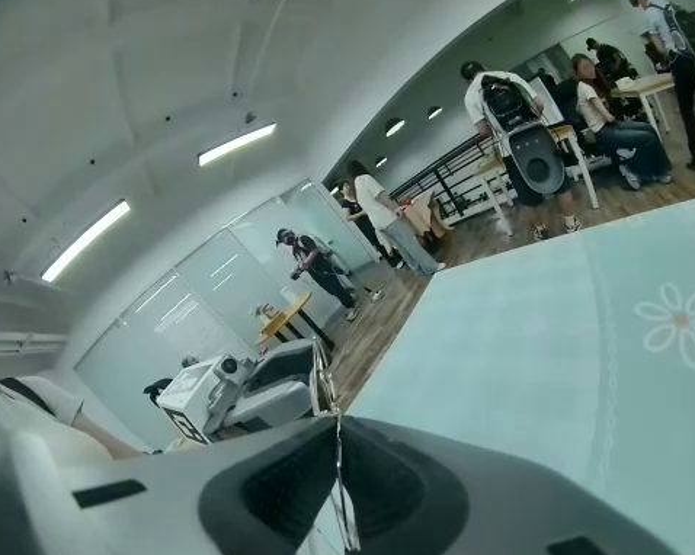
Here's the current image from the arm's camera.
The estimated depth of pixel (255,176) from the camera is 383cm.
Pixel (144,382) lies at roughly 223cm from the camera.
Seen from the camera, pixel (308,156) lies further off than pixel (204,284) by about 134cm.
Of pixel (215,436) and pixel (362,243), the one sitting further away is pixel (362,243).
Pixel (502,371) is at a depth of 30cm.
